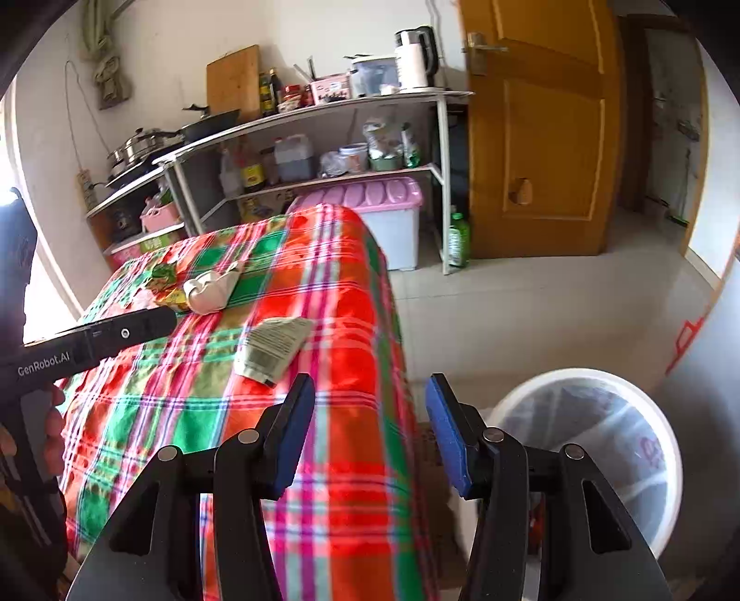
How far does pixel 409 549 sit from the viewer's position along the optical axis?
0.147 metres

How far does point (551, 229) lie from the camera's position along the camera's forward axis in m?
1.072

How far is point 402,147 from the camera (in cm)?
105.9

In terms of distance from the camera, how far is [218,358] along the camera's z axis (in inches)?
9.63

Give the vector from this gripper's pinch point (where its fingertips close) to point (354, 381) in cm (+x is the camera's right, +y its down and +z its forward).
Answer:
(-1.2, 1.8, 8.5)

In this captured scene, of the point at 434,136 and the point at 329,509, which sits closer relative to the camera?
the point at 329,509

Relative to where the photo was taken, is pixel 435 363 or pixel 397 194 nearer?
pixel 435 363

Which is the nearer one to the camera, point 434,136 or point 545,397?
point 545,397

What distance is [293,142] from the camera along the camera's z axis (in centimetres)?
105.2

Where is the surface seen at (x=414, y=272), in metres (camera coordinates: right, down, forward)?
(0.197, -0.164, 1.189)

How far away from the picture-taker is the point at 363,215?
1.011m

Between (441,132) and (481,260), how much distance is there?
2.031 ft

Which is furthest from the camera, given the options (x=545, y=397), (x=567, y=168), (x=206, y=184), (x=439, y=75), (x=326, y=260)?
(x=206, y=184)

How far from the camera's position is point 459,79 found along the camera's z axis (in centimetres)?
91.4

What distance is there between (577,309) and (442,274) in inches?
23.46

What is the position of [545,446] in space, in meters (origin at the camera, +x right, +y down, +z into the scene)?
(0.234, 0.179, 0.290)

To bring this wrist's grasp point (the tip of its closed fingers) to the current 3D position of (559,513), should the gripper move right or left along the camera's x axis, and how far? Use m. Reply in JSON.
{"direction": "right", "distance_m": 0.048}

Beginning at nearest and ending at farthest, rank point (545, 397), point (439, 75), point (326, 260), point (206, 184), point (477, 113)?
1. point (545, 397)
2. point (326, 260)
3. point (439, 75)
4. point (477, 113)
5. point (206, 184)

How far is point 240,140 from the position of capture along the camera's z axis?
1.025 m

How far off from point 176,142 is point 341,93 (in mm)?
861

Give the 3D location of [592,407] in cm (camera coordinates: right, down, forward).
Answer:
(24.7, 10.6, 22.8)

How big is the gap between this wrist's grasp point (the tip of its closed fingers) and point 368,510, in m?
0.086

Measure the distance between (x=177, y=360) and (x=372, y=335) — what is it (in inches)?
8.18

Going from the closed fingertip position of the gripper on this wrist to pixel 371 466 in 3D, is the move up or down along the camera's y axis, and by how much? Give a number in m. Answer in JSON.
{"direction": "down", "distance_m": 0.065}

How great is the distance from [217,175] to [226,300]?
119.1cm

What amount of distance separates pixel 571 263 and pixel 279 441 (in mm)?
1479

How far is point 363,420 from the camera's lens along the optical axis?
0.625 ft
